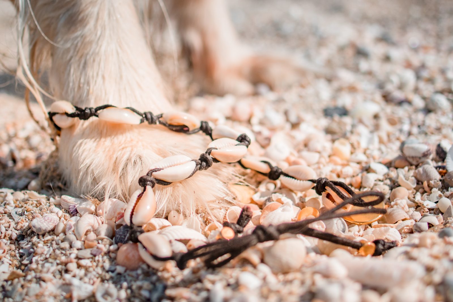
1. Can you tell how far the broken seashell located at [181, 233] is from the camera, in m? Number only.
0.180
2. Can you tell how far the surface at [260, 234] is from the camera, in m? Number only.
0.165
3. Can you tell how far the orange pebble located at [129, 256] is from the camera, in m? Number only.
0.175
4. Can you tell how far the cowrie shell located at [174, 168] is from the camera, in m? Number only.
0.193
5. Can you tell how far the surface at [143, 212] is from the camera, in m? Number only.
0.181
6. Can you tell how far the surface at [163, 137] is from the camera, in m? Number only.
0.218
